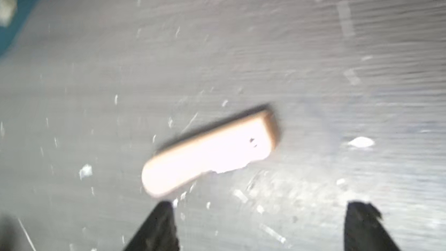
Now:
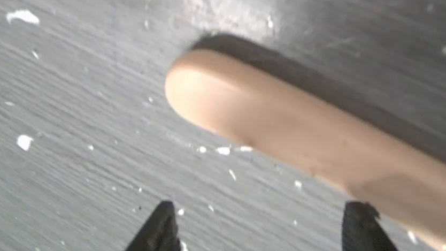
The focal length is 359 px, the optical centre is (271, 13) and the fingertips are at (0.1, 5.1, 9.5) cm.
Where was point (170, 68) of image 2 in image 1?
[143, 165]
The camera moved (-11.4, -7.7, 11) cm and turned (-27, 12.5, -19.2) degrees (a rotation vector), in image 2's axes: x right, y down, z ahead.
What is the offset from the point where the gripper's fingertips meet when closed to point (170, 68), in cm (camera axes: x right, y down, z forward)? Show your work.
Same point in image 1: (143, 165)
Lens distortion: small, but non-square pixels can throw off triangulation
Depth by eye ≈ 11.0 cm
Right of the camera = (x - centre x) × depth / focal length = (170 - 271) × 11.0 / 359 = -3.1 cm
Down from the camera = (y - centre y) × depth / focal length = (68 - 13) × 11.0 / 359 = 1.7 cm
Offset = (right, down, depth) - fingertips = (-3.1, 1.7, 11.0) - (0.1, 5.1, 9.5) = (-3.2, -3.4, 1.5) cm
Would the fingertips close on that exact spot? no
